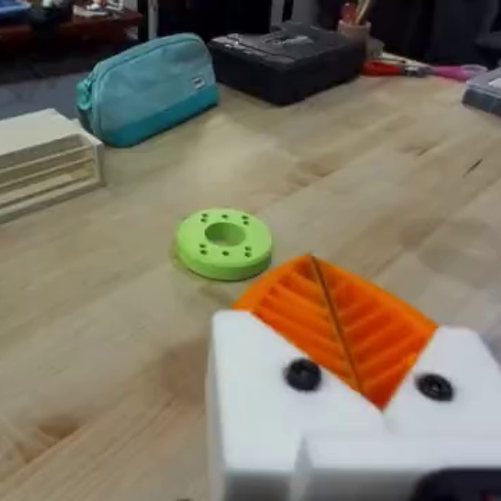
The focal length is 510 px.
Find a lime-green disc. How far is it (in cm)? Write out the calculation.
Location: (223, 238)
Edges: (177, 244), (272, 244)
Size in the image = 272 − 177 = 95 px
True size ≈ 8.4 cm
Distance = focal length × true size ÷ size in the image = 510 × 8.4 ÷ 95 = 45.1 cm
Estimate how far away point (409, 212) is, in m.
0.54
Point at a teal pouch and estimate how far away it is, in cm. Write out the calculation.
Location: (148, 88)
Edges: (128, 50), (164, 129)
Size in the image = √((164 − 128)² + (129 − 50)²) = 87 px
True size ≈ 10.4 cm
Distance = focal length × true size ÷ size in the image = 510 × 10.4 ÷ 87 = 61.0 cm
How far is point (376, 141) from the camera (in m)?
0.68
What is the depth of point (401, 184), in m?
0.59
